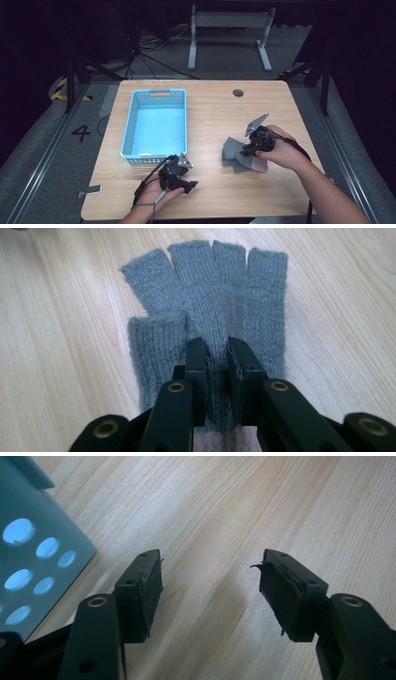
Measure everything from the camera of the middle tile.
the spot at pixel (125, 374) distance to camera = 6.4 inches
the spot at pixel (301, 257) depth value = 6.7 inches
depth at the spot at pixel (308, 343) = 6.3 inches
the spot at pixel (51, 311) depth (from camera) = 6.8 inches
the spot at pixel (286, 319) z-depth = 6.5 inches
